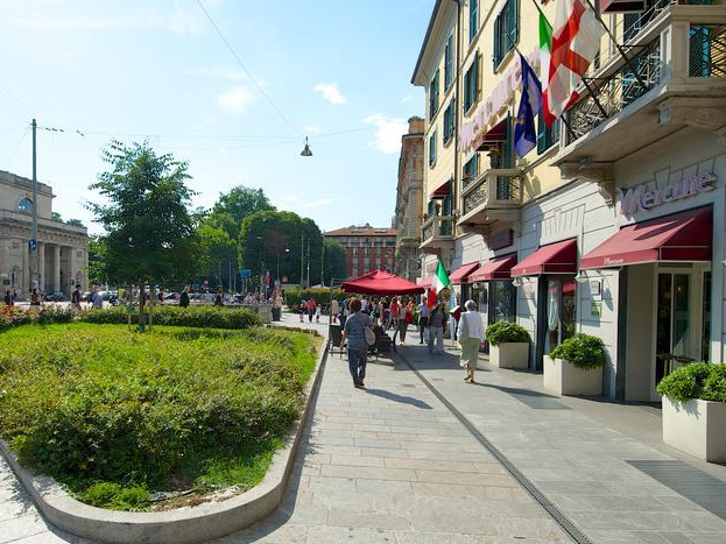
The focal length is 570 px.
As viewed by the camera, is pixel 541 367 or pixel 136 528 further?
pixel 541 367

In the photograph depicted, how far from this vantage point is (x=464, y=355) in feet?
42.1

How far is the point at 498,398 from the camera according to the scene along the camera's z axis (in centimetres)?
1066

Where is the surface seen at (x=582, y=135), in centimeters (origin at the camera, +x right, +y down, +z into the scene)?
(400, -248, 1119)

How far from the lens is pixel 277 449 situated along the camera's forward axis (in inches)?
238

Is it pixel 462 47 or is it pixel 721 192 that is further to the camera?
pixel 462 47

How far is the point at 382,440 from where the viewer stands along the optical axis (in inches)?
289

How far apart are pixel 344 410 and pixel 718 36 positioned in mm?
7333

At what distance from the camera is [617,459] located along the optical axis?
6.84m

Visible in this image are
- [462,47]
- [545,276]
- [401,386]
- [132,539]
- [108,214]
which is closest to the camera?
[132,539]

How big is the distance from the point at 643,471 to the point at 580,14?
24.1 feet

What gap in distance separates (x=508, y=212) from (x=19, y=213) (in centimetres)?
6927

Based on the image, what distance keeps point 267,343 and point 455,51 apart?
1628 cm

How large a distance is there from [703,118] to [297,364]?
26.1 feet

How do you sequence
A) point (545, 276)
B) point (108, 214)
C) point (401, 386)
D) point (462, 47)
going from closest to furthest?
point (401, 386) → point (545, 276) → point (108, 214) → point (462, 47)

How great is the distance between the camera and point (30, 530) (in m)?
4.03

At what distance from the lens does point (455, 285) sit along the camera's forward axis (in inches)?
1031

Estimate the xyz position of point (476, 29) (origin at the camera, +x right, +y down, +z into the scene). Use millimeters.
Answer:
(3936, -8584, 21500)

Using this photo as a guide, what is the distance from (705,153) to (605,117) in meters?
1.93

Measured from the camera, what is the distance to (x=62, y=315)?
21013mm

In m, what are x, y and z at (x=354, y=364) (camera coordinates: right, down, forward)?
(-0.19, 1.89, 11.55)

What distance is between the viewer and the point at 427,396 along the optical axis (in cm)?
1089

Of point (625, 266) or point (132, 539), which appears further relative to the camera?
point (625, 266)
